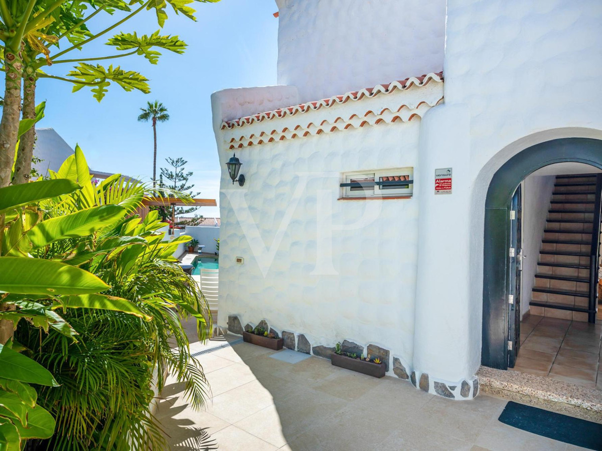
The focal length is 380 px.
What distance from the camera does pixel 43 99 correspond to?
2.70 m

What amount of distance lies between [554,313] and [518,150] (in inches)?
192

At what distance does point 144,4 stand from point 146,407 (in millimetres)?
2723

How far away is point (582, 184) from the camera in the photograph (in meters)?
8.98

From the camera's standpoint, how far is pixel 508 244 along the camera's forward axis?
15.1 ft

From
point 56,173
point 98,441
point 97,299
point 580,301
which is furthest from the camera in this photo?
point 580,301

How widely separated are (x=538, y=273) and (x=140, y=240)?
28.0ft

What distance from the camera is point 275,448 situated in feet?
11.0

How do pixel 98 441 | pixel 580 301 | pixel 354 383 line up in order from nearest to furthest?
pixel 98 441 < pixel 354 383 < pixel 580 301

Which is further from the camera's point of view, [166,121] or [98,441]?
[166,121]

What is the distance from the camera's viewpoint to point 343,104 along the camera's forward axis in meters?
5.36

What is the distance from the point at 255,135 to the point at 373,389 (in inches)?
170

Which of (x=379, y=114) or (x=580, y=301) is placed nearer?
(x=379, y=114)

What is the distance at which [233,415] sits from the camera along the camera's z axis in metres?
3.95

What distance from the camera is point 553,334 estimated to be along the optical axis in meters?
6.38

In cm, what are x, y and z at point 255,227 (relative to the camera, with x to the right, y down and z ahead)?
(-78, 3, 653)

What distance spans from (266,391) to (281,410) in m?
0.50

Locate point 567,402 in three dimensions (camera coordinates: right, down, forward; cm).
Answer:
(277, 184, 394)

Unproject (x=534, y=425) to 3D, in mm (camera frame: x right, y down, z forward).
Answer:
(2293, 1961, 3721)

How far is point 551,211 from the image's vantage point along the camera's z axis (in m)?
8.90

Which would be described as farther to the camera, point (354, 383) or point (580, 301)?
point (580, 301)

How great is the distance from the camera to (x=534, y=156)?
14.1 ft

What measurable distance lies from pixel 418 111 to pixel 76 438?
14.9 ft
